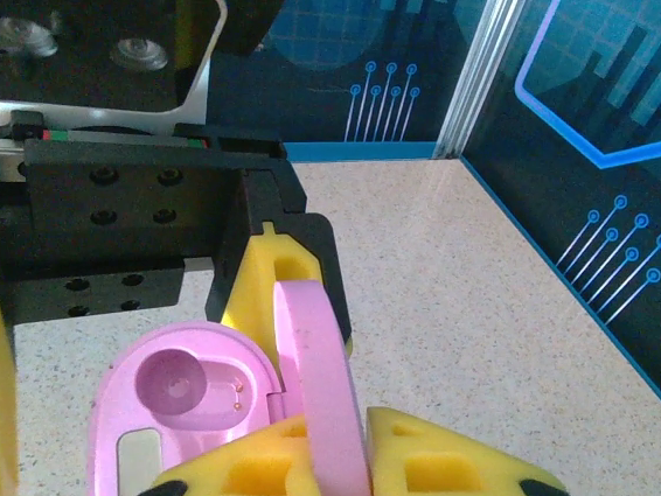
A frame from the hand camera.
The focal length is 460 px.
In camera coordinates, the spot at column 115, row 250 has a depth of 13 centimeters.
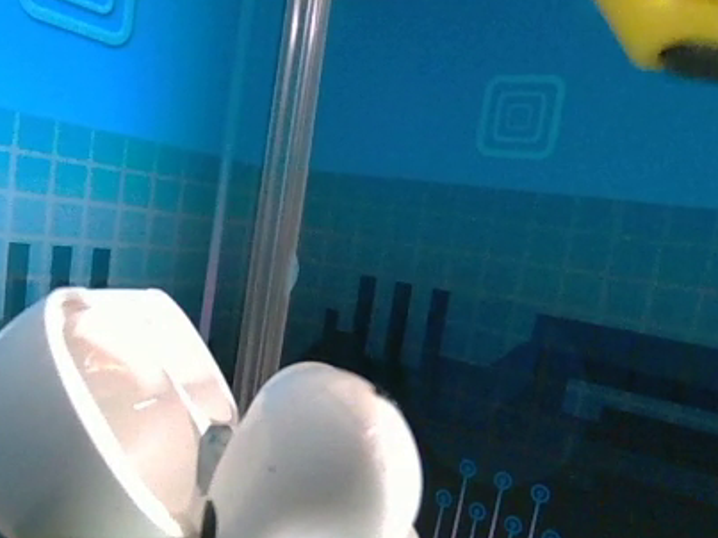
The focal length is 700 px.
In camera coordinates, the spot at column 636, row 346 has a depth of 63 centimeters.
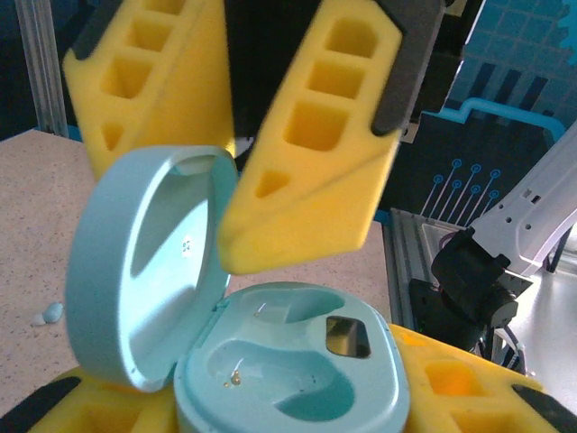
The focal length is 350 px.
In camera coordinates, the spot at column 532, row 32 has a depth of 53 centimeters.
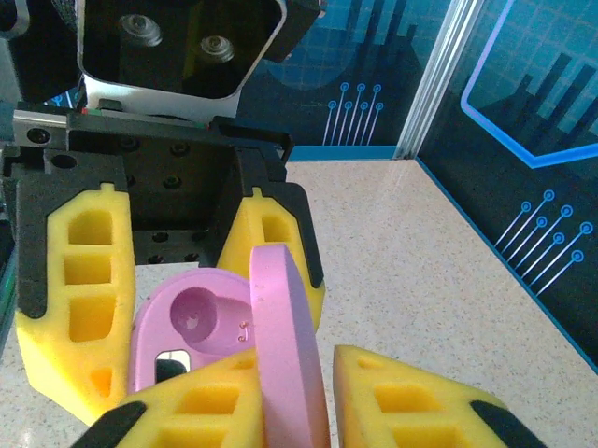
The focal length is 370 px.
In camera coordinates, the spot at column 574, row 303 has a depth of 53 centimeters.
